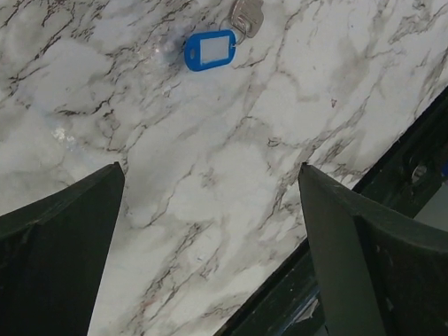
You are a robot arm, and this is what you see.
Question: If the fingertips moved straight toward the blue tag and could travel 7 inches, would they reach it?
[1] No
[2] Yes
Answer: 2

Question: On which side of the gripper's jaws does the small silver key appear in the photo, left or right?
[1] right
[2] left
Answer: 1

